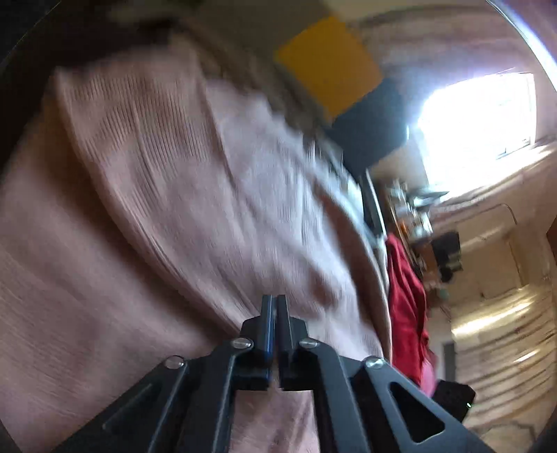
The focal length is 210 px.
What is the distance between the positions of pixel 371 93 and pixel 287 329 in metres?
0.999

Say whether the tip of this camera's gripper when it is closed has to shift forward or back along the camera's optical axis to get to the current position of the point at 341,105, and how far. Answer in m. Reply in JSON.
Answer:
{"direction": "forward", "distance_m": 0.604}

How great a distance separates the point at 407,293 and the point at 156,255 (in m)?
0.629

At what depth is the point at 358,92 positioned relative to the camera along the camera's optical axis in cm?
69.0

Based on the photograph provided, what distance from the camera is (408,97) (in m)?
0.697

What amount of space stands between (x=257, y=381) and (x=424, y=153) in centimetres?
165.6

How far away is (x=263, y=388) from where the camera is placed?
67 mm

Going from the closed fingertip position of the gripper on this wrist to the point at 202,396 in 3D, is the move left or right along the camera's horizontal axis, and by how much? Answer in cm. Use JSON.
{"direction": "left", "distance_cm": 2.1}

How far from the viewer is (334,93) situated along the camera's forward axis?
693 millimetres

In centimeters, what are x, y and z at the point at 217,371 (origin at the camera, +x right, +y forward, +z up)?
(-1.9, 6.0, -4.3)

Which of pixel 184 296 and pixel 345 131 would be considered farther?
pixel 345 131

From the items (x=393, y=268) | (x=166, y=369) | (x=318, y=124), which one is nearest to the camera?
(x=166, y=369)

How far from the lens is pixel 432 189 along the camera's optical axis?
1.366m

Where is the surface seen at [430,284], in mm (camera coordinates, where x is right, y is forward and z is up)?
(1701, 1864, -467)

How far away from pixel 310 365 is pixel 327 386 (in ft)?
0.060

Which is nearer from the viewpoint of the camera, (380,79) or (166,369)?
(166,369)

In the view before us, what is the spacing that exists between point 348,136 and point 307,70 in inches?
14.39

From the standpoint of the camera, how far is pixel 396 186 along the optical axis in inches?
52.84

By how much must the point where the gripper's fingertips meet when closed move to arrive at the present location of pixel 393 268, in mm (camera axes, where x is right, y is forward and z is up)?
(343, 415, -41)

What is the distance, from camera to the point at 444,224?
55.66 inches

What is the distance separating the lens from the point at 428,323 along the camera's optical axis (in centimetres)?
213.1

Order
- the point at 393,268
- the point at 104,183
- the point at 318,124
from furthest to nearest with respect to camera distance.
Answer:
the point at 318,124 > the point at 393,268 > the point at 104,183

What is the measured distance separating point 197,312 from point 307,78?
0.861 metres

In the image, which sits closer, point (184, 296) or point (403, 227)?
point (184, 296)

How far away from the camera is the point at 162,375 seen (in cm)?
5.7

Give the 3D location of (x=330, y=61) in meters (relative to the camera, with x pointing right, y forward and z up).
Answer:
(0.215, 0.583, 0.685)

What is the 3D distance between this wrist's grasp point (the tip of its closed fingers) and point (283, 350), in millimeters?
55
